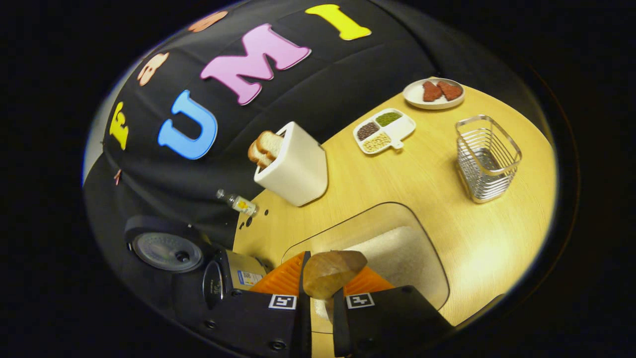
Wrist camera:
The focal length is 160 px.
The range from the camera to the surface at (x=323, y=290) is 74 mm.
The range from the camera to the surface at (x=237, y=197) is 549 mm.
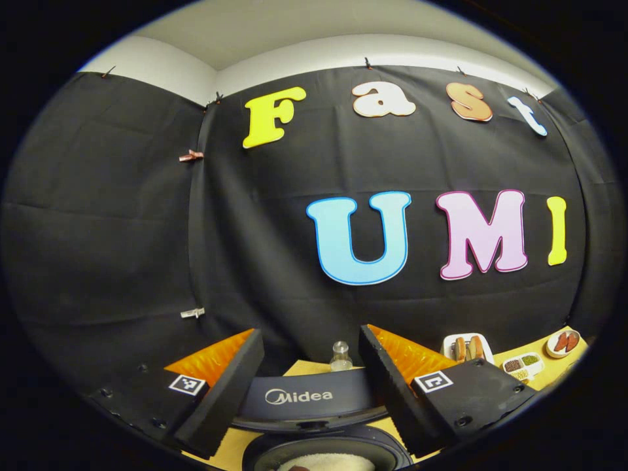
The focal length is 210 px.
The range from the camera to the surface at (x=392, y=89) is 577 mm.
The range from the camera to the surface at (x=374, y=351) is 105 mm.
